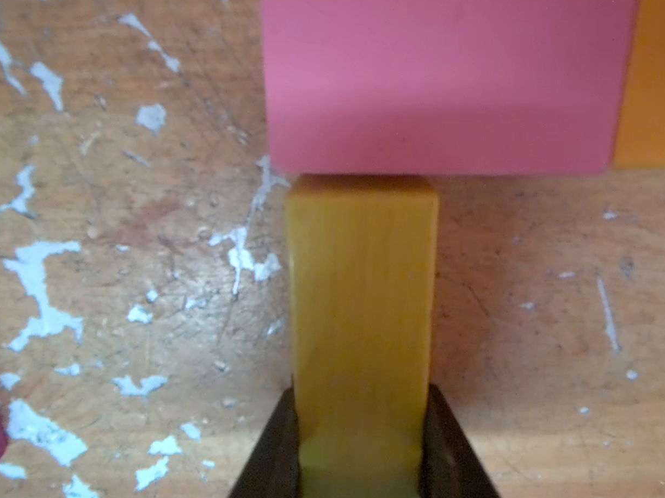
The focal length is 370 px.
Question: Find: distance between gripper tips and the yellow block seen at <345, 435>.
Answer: 16 millimetres

